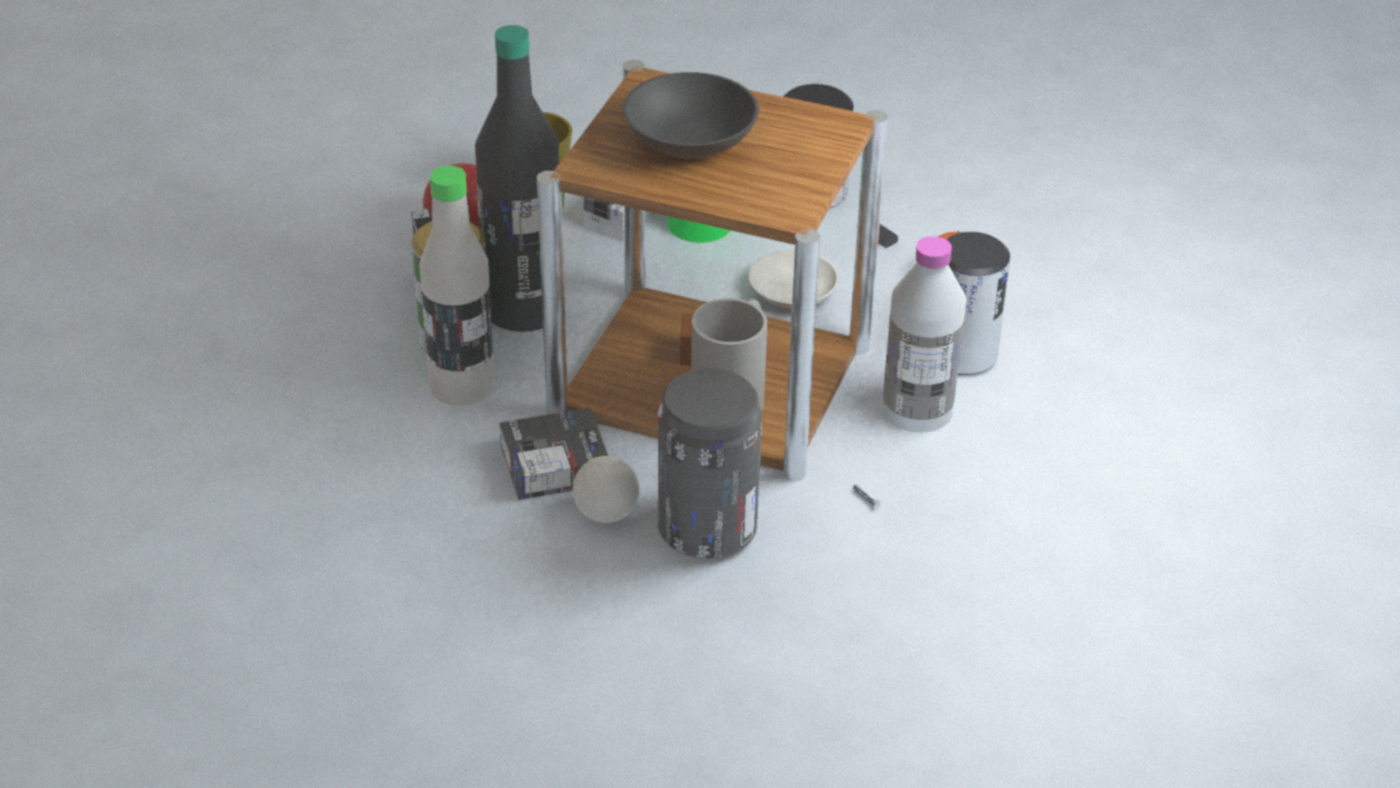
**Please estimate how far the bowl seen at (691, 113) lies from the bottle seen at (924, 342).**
0.28 m

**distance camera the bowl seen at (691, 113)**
1.92 m

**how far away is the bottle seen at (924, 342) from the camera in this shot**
1.94 m

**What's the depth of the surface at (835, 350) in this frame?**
2.07 m

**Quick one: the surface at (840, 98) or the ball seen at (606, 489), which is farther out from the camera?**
the surface at (840, 98)

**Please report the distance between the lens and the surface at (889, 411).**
2.01 m

